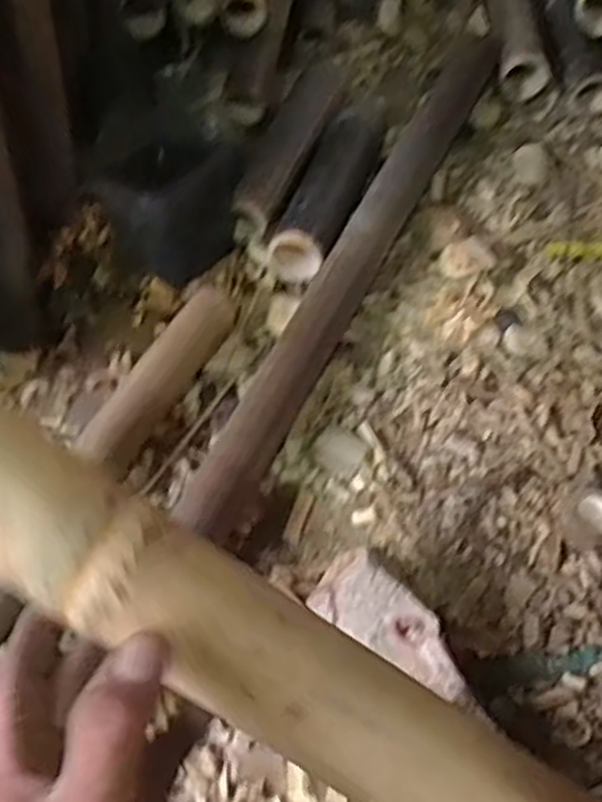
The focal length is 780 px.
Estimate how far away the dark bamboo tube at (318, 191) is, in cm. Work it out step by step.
Edge pixels: (375, 102), (282, 282)
True size ≈ 21.3 cm
Size in the image = √((375 - 282)² + (282 - 102)²) = 203 px
Distance from the camera = focal length × true size / size in the image = 780 × 21.3 / 203 = 81.8 cm
